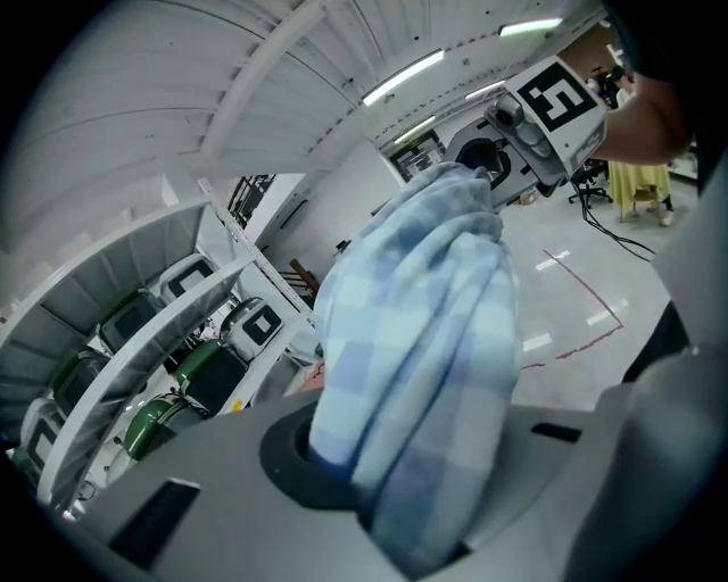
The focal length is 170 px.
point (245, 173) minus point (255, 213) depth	-6.1 feet
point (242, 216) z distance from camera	12.4 feet
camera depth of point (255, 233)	12.4 feet
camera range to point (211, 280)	1.9 feet
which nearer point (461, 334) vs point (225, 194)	point (461, 334)
